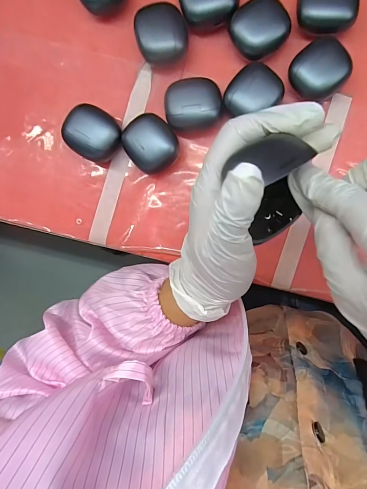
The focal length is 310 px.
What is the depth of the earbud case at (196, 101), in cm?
31.2
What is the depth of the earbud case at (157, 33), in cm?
31.4
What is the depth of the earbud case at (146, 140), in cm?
31.6
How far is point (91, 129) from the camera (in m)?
0.309
